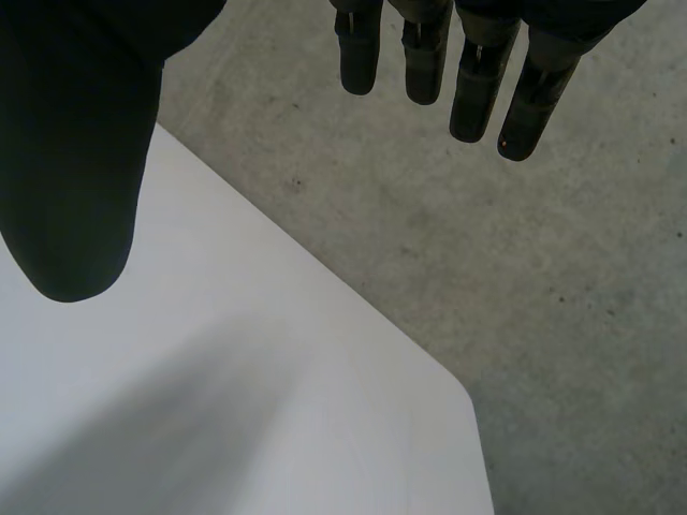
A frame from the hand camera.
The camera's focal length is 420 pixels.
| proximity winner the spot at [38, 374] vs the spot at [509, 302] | The spot at [38, 374] |
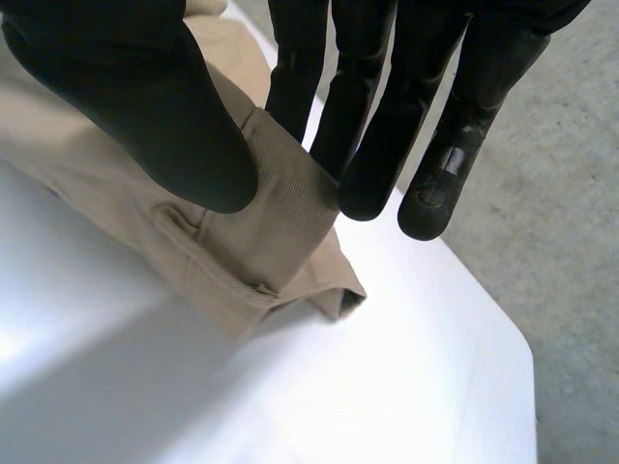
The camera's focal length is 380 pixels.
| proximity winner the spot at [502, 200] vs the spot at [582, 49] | The spot at [582, 49] |
